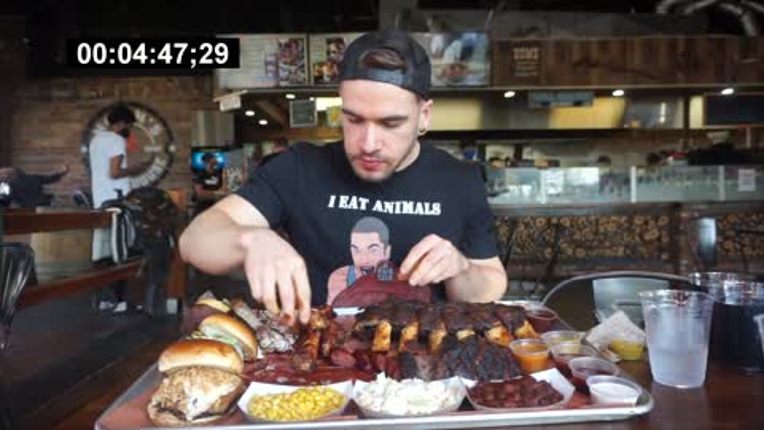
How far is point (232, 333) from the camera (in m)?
1.26
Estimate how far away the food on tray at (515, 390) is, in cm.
101.8
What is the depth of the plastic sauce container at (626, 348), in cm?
128.1
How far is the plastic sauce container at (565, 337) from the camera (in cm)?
129.8
